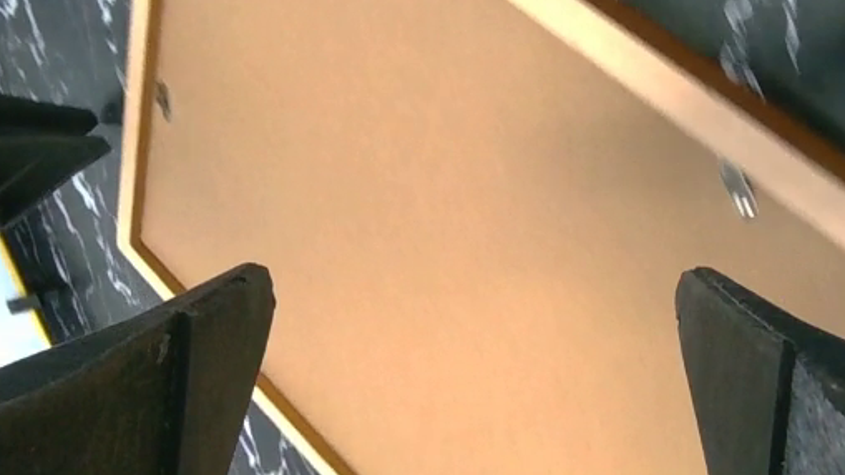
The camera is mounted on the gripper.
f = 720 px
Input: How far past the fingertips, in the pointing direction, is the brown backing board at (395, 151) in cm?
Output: about 14.0 centimetres
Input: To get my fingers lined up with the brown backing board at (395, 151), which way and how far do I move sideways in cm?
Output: 4.0 centimetres to the left
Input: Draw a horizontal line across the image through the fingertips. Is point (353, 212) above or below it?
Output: above
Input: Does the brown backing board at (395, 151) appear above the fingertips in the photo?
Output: yes
